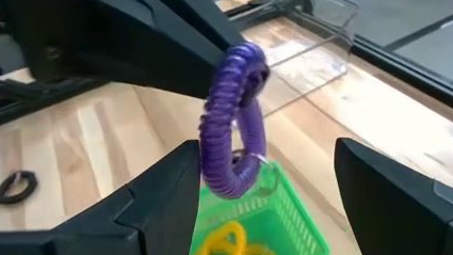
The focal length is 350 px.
Operator: Does the purple coiled spring keychain at (229, 170) sit on the left-hand side of the gripper in this picture?
Robot: yes
Operator: What depth would a depth sensor at the camera report for the purple coiled spring keychain at (229, 170) (centimeters)?
Robot: Somewhere near 10.6 centimetres.
Operator: Robot, how far up or down in your own frame do you need to shift to line up with the purple coiled spring keychain at (229, 170) (centimeters)?
Robot: Looks like 0.2 centimetres down.
